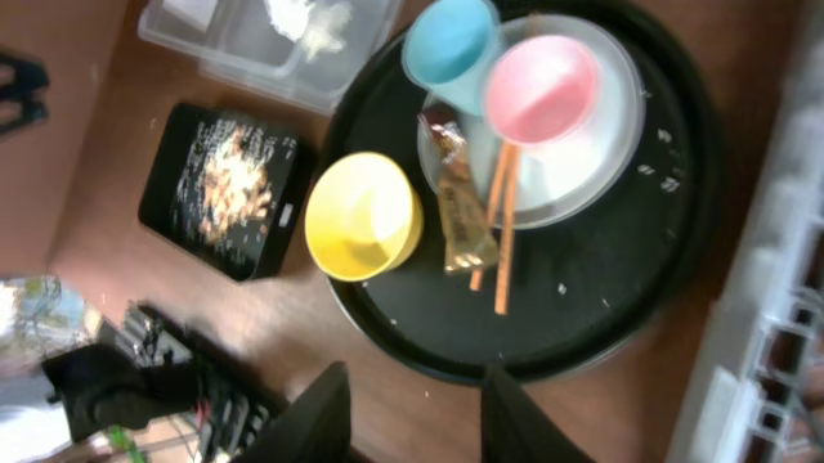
Which way should someone move the pink cup at (542, 85) so it appears centred left-to-right in the photo, with the camera unchanged?
Options: left | right
left
Is the blue cup at (453, 45) positioned on the right of my jaws?
Options: No | Yes
Yes
